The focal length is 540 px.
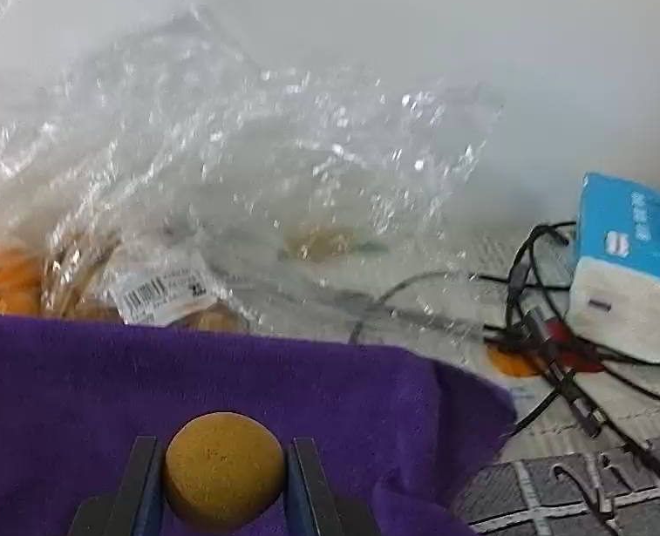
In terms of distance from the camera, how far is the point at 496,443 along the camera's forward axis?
242 millimetres

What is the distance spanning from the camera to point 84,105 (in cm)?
30.2

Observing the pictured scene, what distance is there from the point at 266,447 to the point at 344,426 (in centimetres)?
13.8

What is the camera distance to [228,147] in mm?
299

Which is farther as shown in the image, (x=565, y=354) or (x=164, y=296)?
(x=565, y=354)

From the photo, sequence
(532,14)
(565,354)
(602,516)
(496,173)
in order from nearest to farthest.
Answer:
1. (602,516)
2. (565,354)
3. (532,14)
4. (496,173)

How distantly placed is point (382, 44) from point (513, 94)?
110mm

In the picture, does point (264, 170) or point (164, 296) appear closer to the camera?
point (164, 296)

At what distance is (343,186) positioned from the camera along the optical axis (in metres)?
0.318

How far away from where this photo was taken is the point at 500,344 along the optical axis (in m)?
0.310

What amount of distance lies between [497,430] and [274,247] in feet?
0.528

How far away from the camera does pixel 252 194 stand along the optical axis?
31.5cm

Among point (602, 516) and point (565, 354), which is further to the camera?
point (565, 354)

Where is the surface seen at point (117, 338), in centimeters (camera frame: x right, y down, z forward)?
(-10.6, 3.5, 25.2)

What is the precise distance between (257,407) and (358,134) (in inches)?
5.76

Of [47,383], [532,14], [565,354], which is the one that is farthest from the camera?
[532,14]

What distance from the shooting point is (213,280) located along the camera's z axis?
28.1 cm

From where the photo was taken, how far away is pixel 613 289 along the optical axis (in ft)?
0.956

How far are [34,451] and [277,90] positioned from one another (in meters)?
0.231

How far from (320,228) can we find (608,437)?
21.0 centimetres

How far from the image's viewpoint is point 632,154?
0.420 meters

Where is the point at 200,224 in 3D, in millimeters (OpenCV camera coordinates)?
(-74, -26, 303)

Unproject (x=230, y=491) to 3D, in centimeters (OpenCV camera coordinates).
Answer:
(-1.9, 4.5, 10.0)
